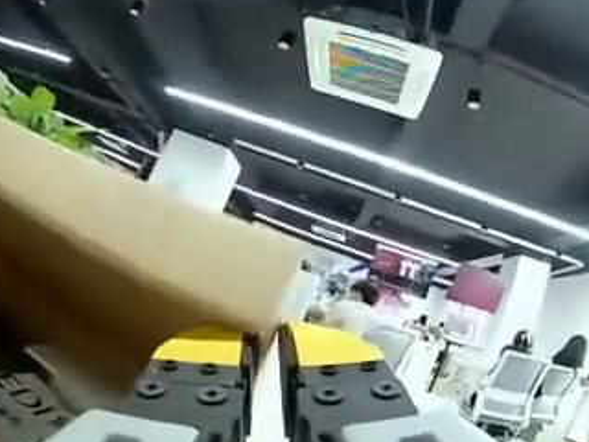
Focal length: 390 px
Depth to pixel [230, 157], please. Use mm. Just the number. 5876
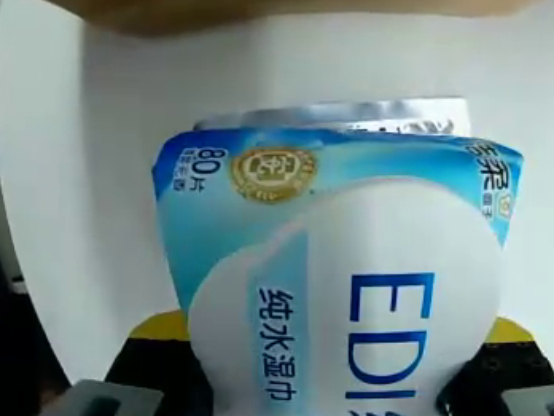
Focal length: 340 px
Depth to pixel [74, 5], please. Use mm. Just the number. 75
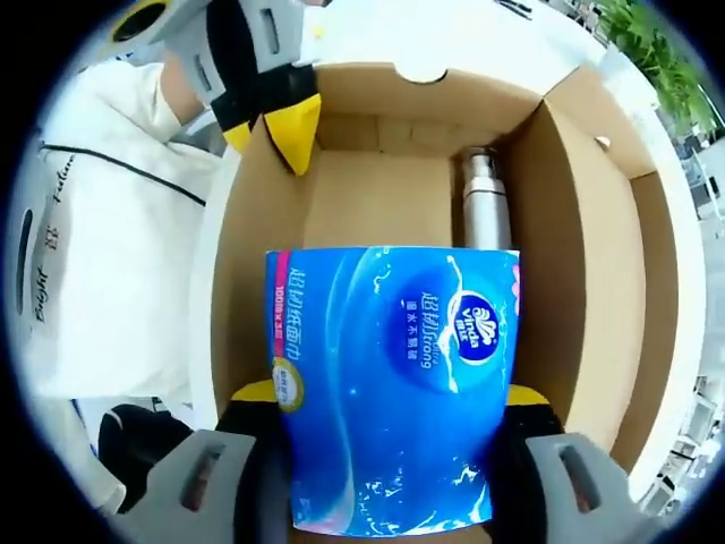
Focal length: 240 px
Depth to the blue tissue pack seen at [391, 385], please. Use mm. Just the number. 64
